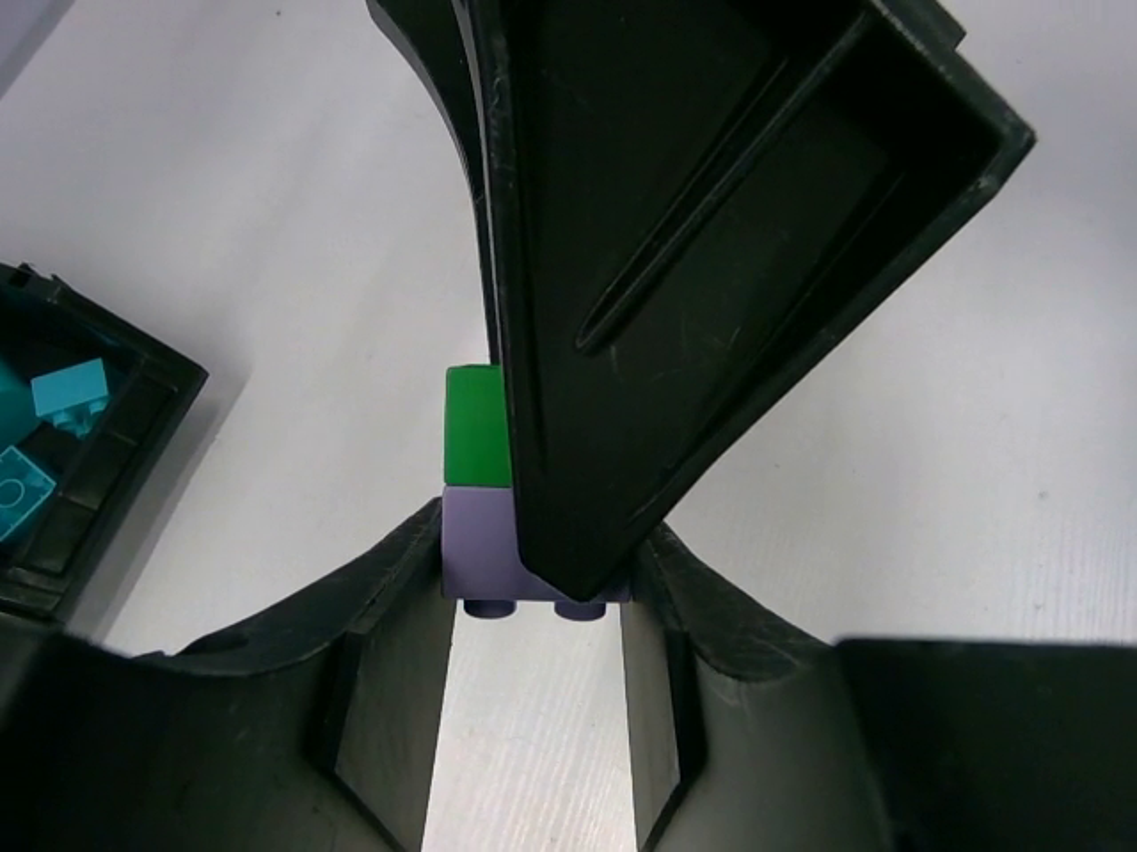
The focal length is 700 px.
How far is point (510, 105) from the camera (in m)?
0.081
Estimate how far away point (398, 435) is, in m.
0.337
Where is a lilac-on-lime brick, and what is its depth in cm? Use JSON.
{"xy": [487, 575], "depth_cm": 11.2}
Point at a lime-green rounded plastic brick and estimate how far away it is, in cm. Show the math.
Pixel: (475, 457)
Edges: (477, 366), (477, 485)
Apparent size = 485 - 366 = 119 px
True size ~ 1.9 cm
Distance = focal length * true size / apparent size = 700 * 1.9 / 119 = 11.2 cm
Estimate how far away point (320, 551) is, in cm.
32.0
